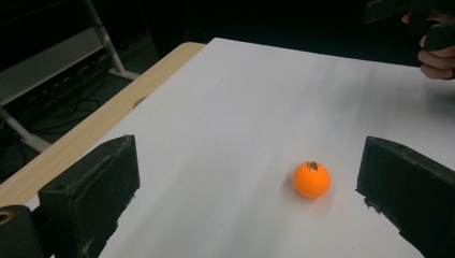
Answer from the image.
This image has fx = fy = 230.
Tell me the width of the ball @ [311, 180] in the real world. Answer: 40 mm
